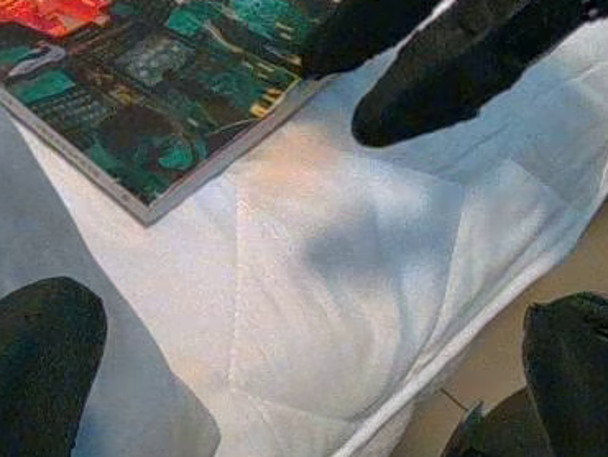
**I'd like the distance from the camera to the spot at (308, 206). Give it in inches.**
11.3 in

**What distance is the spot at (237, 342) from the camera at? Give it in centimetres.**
25.4 cm

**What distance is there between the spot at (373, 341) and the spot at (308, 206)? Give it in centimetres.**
6.8 cm

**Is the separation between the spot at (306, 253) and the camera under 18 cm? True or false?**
False

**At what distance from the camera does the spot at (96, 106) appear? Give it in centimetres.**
27.6 cm

